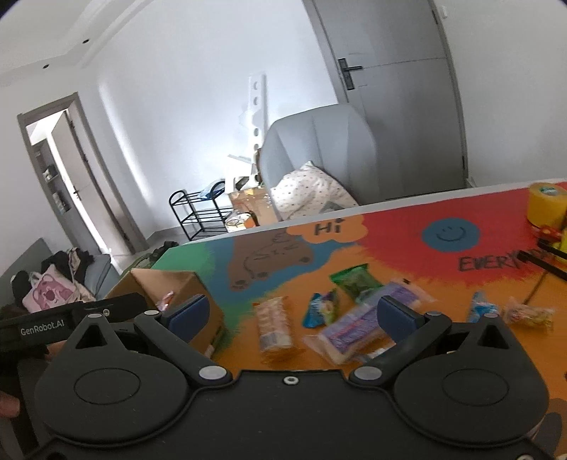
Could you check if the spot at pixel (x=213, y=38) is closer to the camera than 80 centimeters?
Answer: no
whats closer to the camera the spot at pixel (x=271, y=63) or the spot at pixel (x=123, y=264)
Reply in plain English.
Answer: The spot at pixel (x=271, y=63), it seems.
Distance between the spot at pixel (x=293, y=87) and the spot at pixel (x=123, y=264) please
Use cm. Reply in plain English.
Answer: 259 centimeters or so.
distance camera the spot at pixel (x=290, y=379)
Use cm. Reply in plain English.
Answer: The spot at pixel (x=290, y=379) sits about 6 centimeters away.
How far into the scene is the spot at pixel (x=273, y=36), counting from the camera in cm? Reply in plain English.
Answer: Roughly 148 centimeters.
